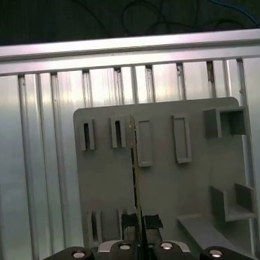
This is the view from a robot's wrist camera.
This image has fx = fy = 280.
Looking through the camera, the grey holder plate located at 194,188 is about 34.9 centimeters away.
The camera's distance to the surface at 181,58 comes out to 35.6 centimeters.
In camera coordinates, the surface at 232,242 has a depth of 35.3 centimeters.
